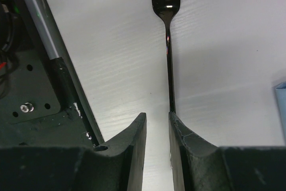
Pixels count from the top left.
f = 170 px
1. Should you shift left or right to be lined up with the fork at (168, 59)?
Right
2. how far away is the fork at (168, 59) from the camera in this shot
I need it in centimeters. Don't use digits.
Fifteen centimetres
